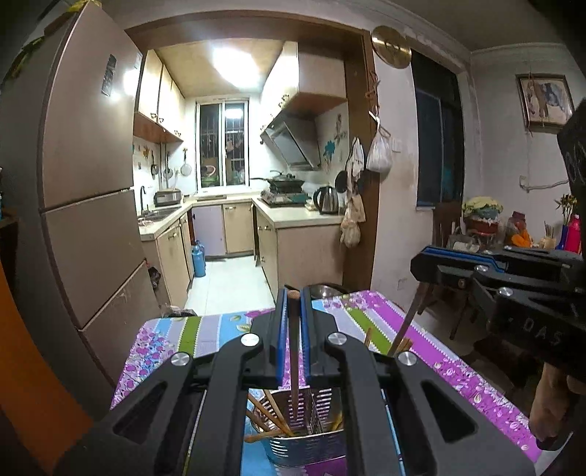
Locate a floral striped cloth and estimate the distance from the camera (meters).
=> (351, 311), 0.62 meters
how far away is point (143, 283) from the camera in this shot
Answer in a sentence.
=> The depth of point (143, 283) is 0.86 meters.
